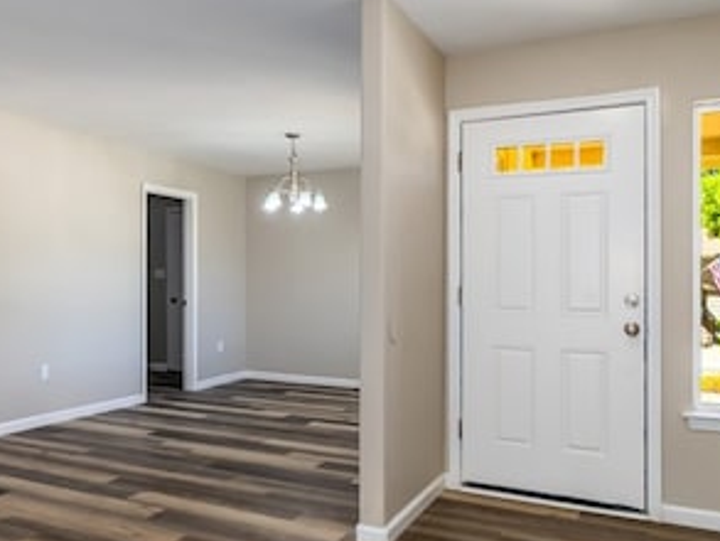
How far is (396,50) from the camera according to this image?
319 cm

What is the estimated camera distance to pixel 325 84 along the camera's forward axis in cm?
436

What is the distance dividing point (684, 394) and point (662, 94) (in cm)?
149

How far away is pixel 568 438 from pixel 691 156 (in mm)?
1545

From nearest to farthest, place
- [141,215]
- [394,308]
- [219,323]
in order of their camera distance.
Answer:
[394,308] < [141,215] < [219,323]

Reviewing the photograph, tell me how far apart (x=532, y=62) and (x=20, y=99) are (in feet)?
11.4

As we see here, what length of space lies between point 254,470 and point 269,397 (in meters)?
2.69

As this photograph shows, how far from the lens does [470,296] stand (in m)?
3.81

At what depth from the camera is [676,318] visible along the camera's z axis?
343 centimetres

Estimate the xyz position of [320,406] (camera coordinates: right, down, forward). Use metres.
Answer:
(-0.42, 1.32, 6.33)

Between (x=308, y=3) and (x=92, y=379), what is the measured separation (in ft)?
13.4

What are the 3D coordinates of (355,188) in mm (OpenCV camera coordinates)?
(-108, -934, 7609)

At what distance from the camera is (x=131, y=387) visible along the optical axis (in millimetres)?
6205

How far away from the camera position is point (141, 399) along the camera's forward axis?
6285 millimetres

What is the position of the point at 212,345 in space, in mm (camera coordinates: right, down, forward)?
(-1746, 874, 7455)

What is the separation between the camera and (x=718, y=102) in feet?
11.2

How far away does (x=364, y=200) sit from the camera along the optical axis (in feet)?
9.99

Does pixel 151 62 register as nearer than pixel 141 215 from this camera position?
Yes

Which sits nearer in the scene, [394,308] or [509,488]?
[394,308]

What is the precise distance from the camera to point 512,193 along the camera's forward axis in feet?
12.3

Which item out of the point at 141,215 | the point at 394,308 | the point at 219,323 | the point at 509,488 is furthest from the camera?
the point at 219,323

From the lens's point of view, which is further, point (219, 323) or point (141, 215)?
point (219, 323)

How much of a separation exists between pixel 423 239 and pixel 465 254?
0.36m
